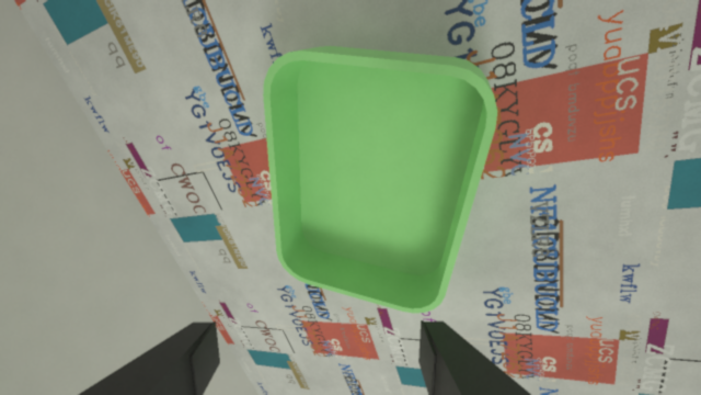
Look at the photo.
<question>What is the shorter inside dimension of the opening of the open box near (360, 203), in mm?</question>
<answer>108</answer>
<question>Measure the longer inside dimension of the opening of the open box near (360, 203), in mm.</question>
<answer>145</answer>
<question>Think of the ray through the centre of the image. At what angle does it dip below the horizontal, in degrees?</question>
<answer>56</answer>
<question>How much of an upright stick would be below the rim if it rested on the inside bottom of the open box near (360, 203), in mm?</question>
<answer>32</answer>
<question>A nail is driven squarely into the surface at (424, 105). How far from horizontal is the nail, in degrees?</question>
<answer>90</answer>
